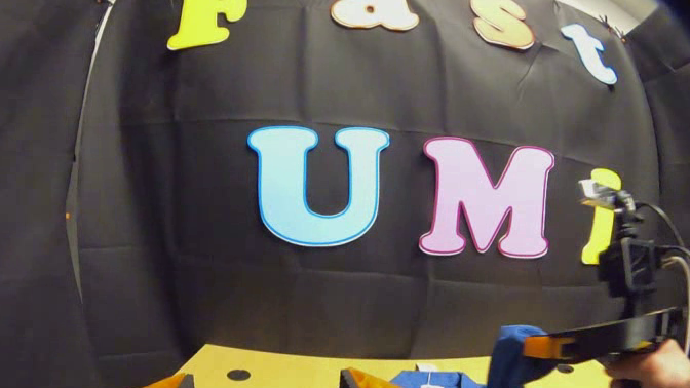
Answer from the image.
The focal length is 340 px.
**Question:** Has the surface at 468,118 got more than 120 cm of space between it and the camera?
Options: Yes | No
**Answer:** No

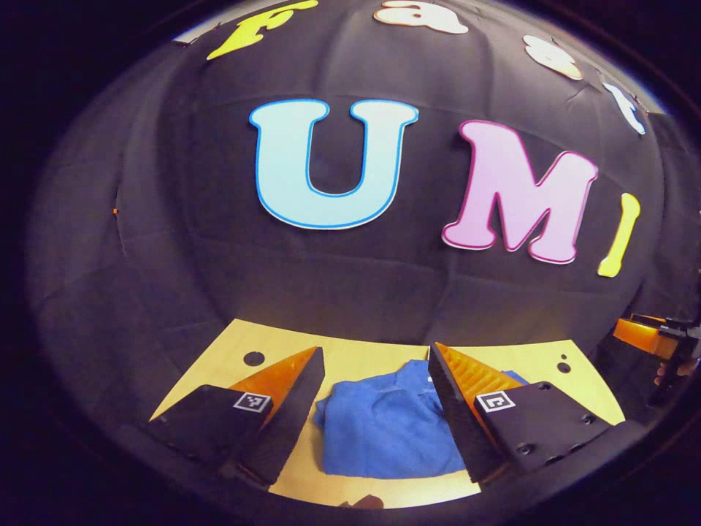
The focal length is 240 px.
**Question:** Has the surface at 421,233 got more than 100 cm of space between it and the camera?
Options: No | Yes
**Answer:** No

